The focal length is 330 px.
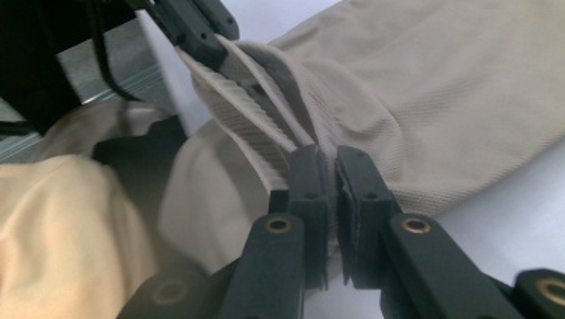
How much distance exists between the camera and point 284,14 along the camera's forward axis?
0.253m

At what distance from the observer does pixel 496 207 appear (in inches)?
5.75

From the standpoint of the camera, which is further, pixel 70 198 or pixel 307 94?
pixel 70 198

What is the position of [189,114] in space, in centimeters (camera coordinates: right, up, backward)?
(-6.0, 2.9, -21.4)

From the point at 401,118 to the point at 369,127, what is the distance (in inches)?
1.00

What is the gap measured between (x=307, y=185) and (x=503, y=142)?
0.123 m

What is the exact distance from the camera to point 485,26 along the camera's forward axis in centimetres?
19.6

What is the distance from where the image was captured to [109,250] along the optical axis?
0.231 m

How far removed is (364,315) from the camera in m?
0.135

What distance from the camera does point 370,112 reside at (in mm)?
160

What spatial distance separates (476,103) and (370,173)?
0.118 m

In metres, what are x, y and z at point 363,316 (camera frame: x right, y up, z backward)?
(0.033, -0.065, -0.135)

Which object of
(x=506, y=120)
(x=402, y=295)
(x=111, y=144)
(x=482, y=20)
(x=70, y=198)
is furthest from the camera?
(x=111, y=144)

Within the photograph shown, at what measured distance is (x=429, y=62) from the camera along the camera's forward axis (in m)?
0.188

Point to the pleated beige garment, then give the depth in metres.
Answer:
[467,85], 0.174 metres

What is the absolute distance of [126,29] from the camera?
151.1 centimetres

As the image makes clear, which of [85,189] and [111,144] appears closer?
[85,189]

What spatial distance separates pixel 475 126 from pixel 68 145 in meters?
0.419
